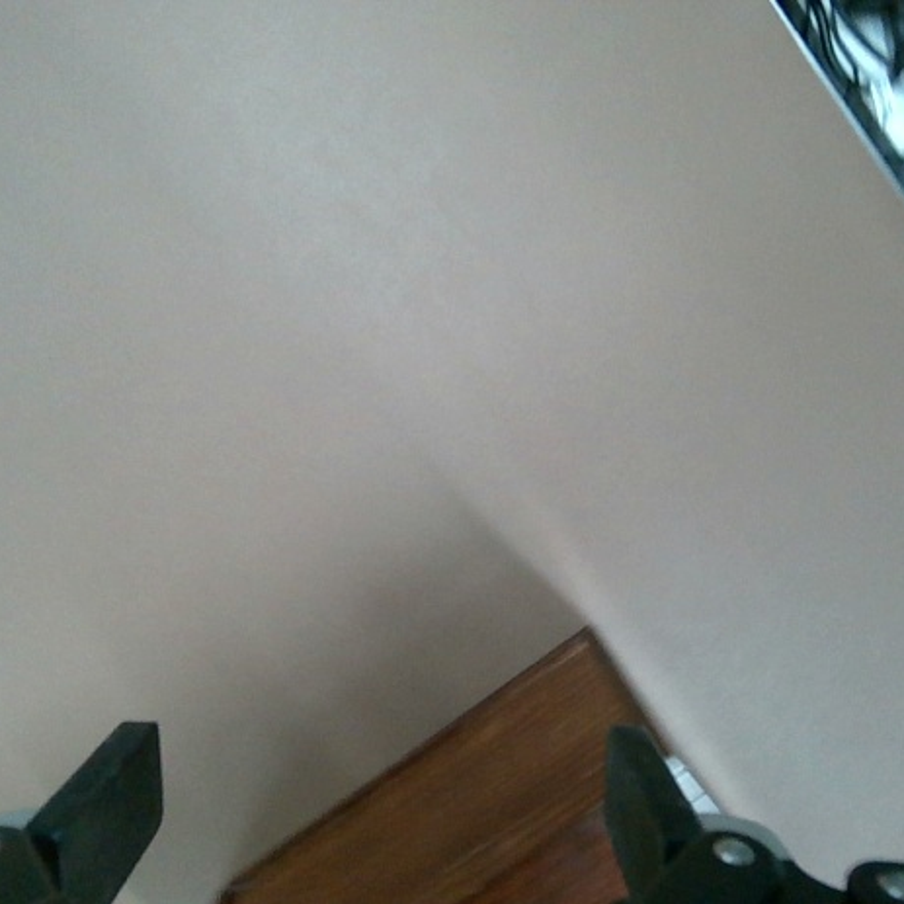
Looking at the image, is the box at column 463, row 840 situated on the gripper's left or right? -> right
Tell me whether the hand should shift up or down, as the wrist camera sees it, to point at the box at column 463, row 840. -> down
Determine the axial distance between the fingertips and the box at column 463, row 840. Use inches. -> 8.7 inches
